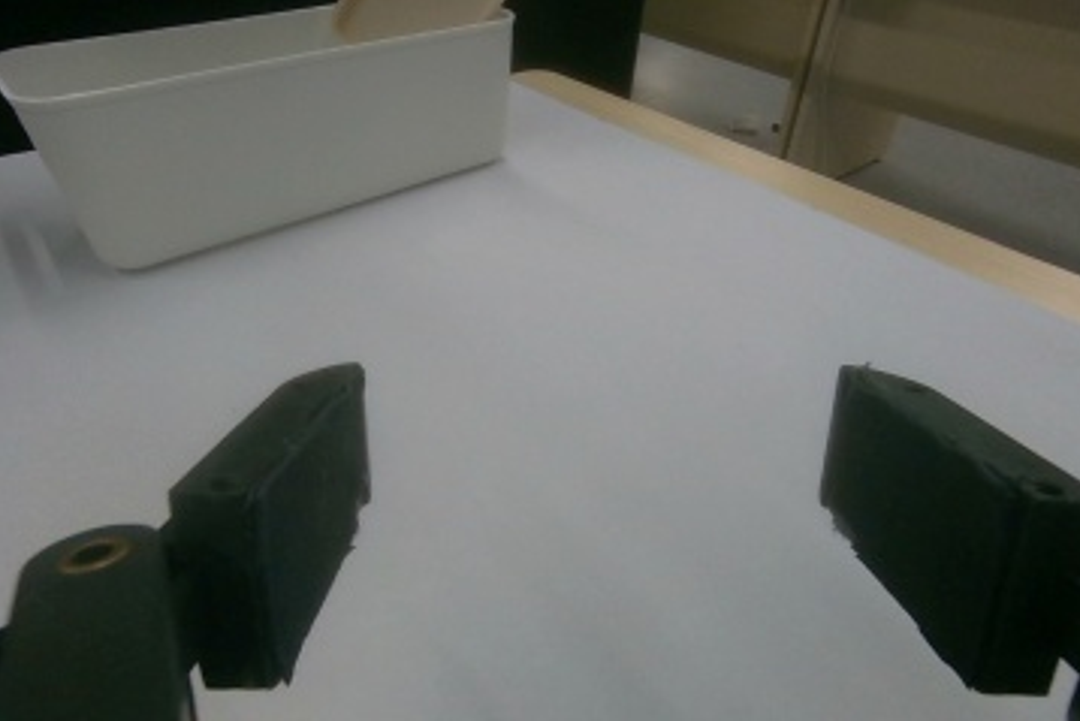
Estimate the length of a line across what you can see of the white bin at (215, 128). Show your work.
Real size ≈ 25.4 cm
Edges: (47, 162), (505, 100)
Size in pixels = √((505 - 47)² + (162 - 100)²) = 462 px
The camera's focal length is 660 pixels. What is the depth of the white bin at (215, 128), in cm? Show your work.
Depth = focal length × real size / size in pixels = 660 × 25.4 / 462 = 36.3 cm
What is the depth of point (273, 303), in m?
0.333
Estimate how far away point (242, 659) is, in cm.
6.7
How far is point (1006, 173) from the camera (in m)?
2.107
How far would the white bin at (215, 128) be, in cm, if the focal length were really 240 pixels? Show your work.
Depth = focal length × real size / size in pixels = 240 × 25.4 / 462 = 13.2 cm
